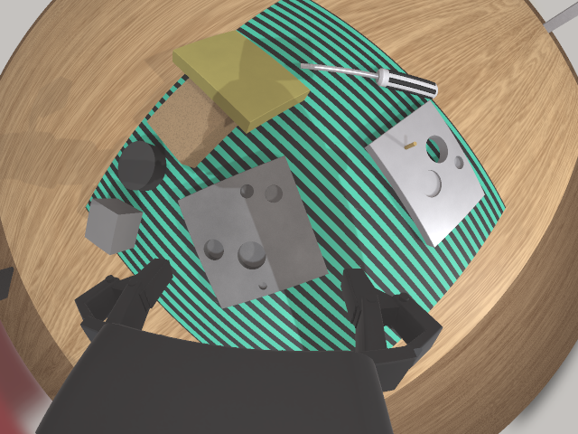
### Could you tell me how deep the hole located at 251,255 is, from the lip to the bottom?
Approx. 1.0 centimeters

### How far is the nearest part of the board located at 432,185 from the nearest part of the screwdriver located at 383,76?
Approx. 0.5 centimeters

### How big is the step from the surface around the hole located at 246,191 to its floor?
Approx. 0.7 centimeters

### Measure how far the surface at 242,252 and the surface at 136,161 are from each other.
Approx. 15.0 centimeters

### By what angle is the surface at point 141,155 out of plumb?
Approx. 90 degrees

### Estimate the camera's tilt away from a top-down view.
Approx. 4 degrees

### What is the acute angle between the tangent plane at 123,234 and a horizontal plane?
Approx. 90 degrees

